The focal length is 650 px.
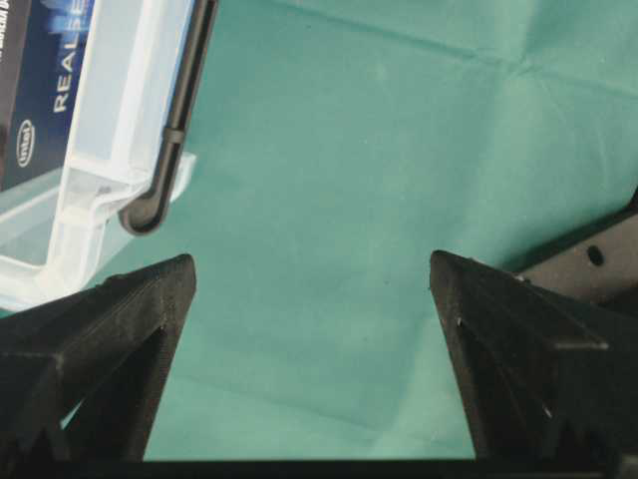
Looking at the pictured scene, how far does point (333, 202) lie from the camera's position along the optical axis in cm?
38.9

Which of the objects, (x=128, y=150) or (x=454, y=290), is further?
(x=128, y=150)

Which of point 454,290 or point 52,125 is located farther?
point 52,125

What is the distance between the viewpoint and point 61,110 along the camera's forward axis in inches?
12.01

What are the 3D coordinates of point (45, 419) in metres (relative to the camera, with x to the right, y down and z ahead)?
(-0.037, 0.023, 0.088)

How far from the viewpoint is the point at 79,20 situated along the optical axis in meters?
0.293

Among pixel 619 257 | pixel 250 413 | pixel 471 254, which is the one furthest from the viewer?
pixel 250 413

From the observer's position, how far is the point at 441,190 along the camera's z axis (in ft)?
1.253

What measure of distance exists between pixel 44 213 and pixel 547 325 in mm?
261

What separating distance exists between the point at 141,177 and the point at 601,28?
0.265 metres

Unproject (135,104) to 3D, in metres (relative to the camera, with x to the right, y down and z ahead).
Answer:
(-0.059, -0.047, 0.213)

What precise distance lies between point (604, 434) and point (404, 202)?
31.2cm

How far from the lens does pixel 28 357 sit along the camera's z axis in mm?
90

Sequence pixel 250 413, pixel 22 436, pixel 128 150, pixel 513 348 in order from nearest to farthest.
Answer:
pixel 22 436, pixel 513 348, pixel 128 150, pixel 250 413

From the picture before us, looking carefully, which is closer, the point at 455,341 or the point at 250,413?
the point at 455,341

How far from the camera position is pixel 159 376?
0.444 feet

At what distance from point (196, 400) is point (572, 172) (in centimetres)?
27.8

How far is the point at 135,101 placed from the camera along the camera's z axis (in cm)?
21.2

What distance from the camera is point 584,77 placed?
0.356m

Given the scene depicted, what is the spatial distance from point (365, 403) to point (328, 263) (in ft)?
0.327

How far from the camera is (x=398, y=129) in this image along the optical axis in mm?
373

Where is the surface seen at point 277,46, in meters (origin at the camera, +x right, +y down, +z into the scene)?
(-0.021, -0.113, 0.365)

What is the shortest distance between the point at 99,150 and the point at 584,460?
0.180m
